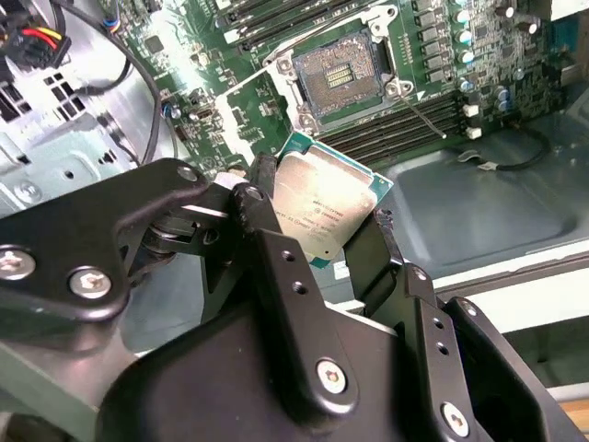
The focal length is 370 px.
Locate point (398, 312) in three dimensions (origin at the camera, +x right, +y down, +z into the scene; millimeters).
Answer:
(30, 27, 106)

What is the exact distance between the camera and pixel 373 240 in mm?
142

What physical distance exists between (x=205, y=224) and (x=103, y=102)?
266 mm

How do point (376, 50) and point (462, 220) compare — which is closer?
point (462, 220)

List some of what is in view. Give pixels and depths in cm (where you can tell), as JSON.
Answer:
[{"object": "cpu", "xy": [324, 205], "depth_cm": 14.7}, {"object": "thin wire locking lever", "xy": [424, 118]}]

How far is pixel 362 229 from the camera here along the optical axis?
151 millimetres

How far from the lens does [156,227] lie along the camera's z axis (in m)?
0.102

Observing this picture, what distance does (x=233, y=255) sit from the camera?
0.360 ft

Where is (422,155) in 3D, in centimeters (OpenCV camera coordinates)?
(11.4, -5.6, 31.8)

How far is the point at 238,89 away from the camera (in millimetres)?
289

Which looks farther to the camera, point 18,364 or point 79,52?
point 79,52

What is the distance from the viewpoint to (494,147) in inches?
11.52

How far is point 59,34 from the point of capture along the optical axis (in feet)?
0.786

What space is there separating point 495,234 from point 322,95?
6.35 inches

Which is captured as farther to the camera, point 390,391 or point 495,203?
point 495,203

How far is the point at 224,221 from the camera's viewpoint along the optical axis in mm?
108

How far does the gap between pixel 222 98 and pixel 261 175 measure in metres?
0.144

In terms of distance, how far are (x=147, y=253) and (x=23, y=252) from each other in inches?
1.59
